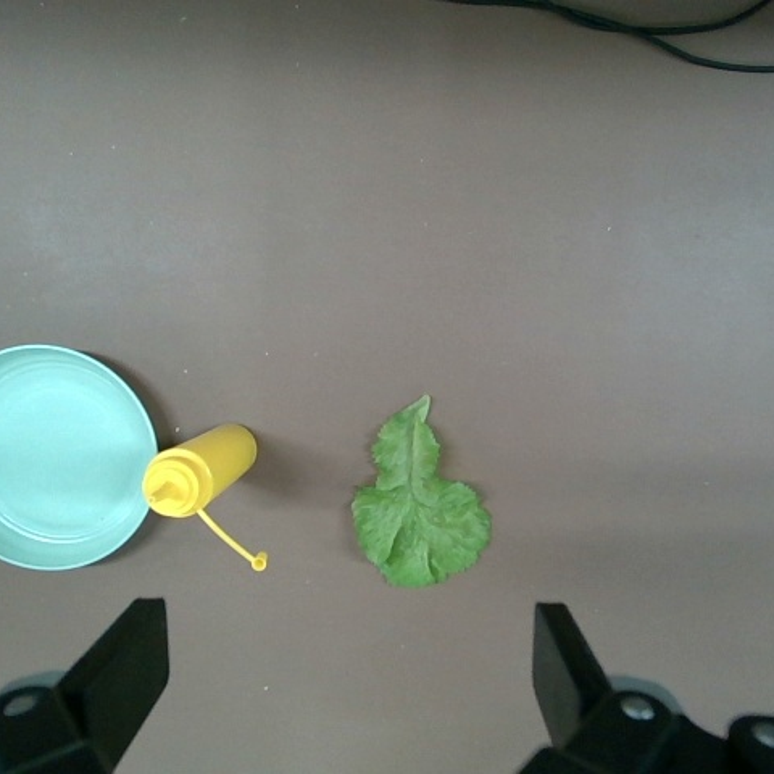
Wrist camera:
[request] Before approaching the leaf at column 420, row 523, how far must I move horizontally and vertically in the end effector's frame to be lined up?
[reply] right: 1.4 inches / down: 4.1 inches
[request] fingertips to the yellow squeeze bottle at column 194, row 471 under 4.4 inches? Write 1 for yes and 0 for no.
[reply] 0
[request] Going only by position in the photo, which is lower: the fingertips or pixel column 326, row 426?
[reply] the fingertips
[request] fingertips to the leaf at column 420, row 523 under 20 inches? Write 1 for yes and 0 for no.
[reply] 1
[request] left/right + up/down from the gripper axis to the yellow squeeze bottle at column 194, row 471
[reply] left: 4.8 inches / down: 0.9 inches
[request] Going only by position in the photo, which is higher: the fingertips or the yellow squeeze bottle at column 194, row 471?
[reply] the yellow squeeze bottle at column 194, row 471
